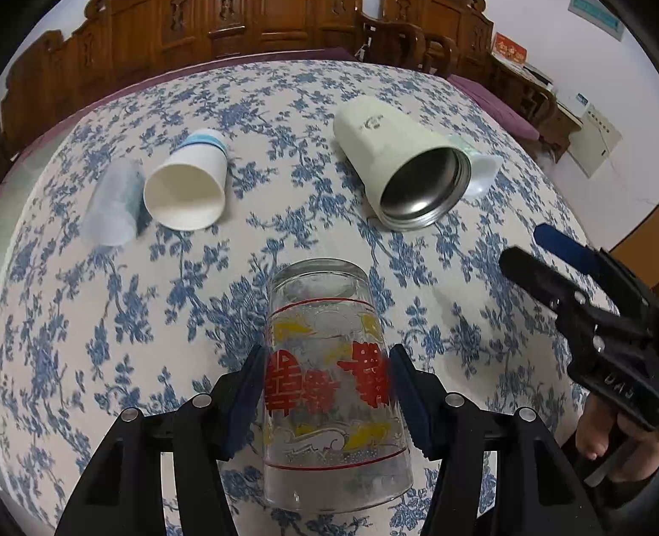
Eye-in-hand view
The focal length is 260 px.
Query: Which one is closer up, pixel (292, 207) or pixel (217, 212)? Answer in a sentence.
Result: Pixel (217, 212) is closer.
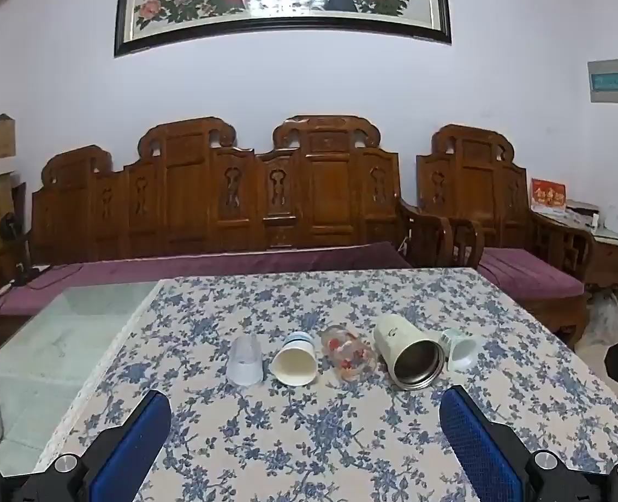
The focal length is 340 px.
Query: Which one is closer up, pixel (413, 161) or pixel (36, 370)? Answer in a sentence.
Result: Pixel (36, 370) is closer.
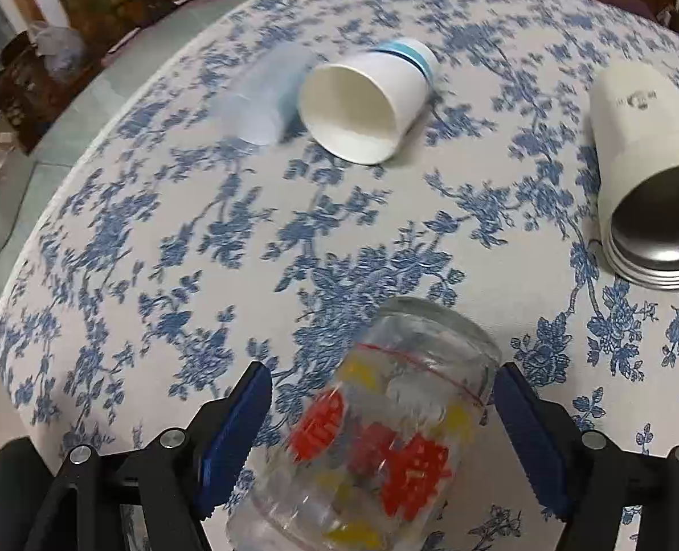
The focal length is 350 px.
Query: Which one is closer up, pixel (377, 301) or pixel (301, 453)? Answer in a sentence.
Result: Pixel (301, 453) is closer.
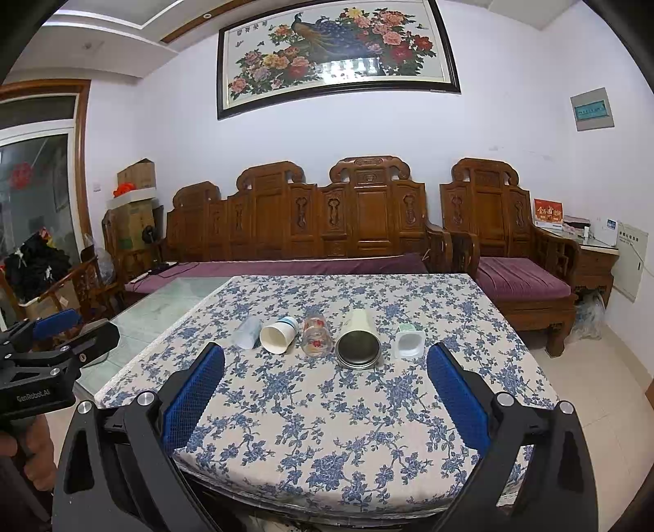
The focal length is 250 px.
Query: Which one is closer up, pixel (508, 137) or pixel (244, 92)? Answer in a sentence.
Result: Pixel (508, 137) is closer.
